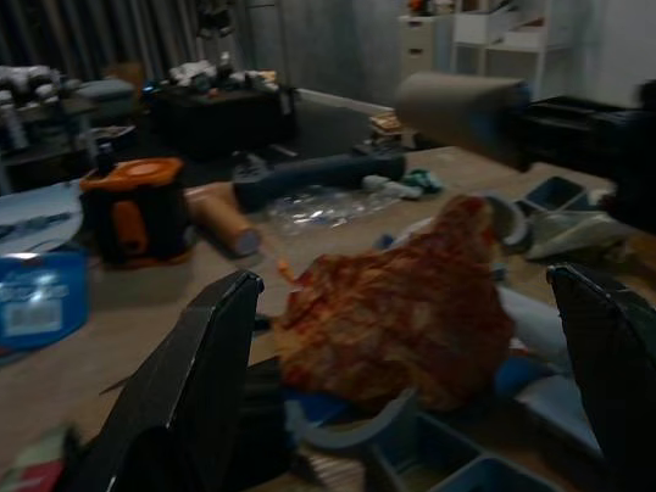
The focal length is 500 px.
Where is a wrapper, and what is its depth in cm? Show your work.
Location: (401, 320)
Endpoints: (275, 337), (497, 294)
Size in the image = sqrt((497 - 275)^2 + (337 - 294)^2) = 226 px
Physical size ≈ 14.3 cm
Depth = focal length * physical size / size in the image = 500 * 14.3 / 226 = 31.6 cm
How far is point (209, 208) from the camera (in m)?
0.508
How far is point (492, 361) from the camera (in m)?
0.288
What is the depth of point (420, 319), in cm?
29.2
